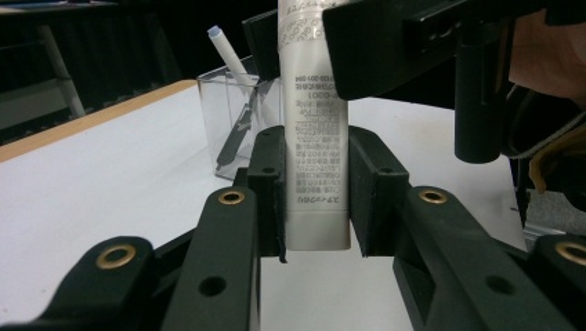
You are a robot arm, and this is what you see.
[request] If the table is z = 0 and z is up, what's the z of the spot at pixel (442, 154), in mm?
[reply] 0 mm
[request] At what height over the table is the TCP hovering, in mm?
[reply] 113 mm
